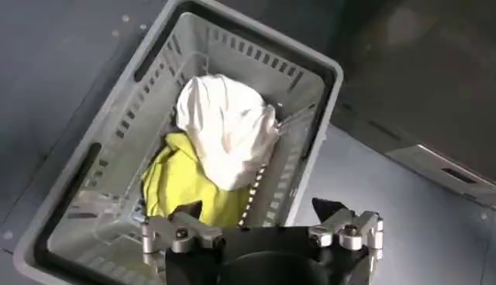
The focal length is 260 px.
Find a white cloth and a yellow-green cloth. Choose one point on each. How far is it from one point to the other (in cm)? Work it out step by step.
White cloth: pixel (226, 118), depth ≈ 50.1 cm
Yellow-green cloth: pixel (176, 183), depth ≈ 49.2 cm
Gap in the image plane ≈ 16.0 cm
Depth gap = 50.1 - 49.2 = 0.9 cm
Straight-line distance = sqrt(gap in the image plane^2 + depth gap^2) = sqrt(16.0^2 + 0.9^2) = 16.0 cm
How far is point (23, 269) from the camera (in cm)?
29.0
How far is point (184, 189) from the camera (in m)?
0.495
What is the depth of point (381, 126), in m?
0.547
